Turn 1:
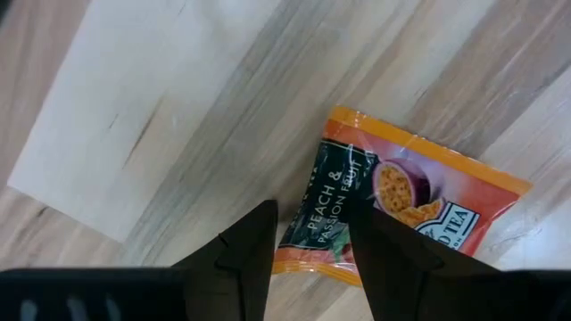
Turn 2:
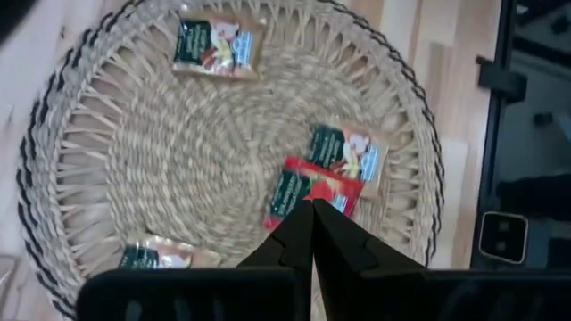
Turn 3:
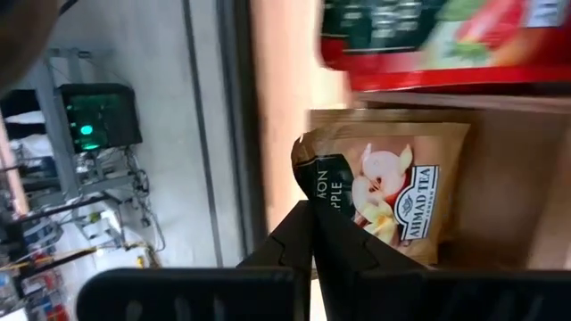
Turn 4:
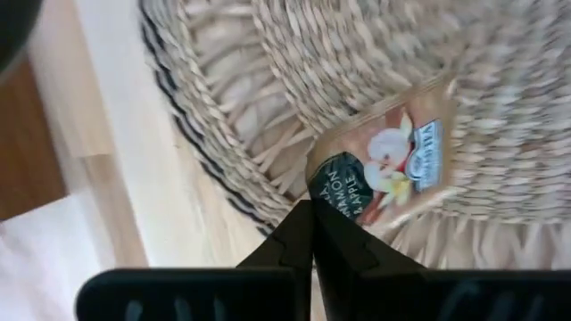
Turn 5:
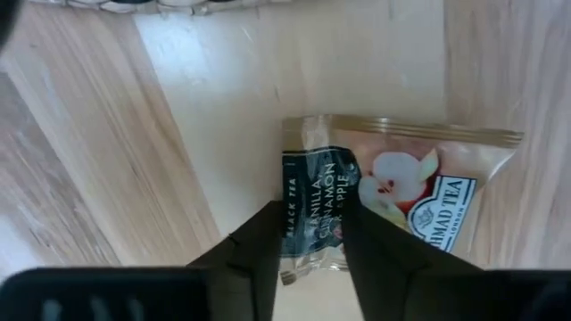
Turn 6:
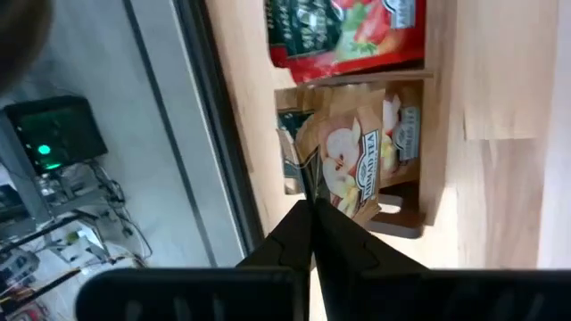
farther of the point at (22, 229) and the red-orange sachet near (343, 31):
the point at (22, 229)
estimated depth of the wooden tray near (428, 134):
13.3 centimetres
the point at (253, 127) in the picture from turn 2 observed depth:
25.4 centimetres
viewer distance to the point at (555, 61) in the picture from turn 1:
8.4 centimetres
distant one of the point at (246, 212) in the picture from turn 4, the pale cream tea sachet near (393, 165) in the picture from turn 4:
the point at (246, 212) in the picture from turn 4
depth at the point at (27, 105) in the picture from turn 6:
176.1 centimetres
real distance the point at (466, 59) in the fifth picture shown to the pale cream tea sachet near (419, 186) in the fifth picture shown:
3.6 centimetres
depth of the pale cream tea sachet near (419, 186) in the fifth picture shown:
8.5 centimetres
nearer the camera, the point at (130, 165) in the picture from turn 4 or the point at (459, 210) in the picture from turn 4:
the point at (459, 210) in the picture from turn 4
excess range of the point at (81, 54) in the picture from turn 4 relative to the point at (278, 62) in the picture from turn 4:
2.4 centimetres
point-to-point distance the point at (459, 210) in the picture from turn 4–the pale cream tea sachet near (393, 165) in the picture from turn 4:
4.6 centimetres
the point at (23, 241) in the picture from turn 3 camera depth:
203.6 centimetres
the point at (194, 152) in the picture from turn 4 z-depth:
15.8 centimetres
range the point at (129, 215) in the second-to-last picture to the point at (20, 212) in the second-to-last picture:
3.2 centimetres
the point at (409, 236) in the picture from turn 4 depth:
14.2 centimetres
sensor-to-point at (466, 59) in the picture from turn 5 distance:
7.4 centimetres
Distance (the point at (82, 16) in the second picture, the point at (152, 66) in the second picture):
6.9 centimetres
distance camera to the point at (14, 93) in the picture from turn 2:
22.4 centimetres
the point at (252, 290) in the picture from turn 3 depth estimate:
3.5 centimetres
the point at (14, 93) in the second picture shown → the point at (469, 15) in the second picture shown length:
43.0 centimetres
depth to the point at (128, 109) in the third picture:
201.4 centimetres
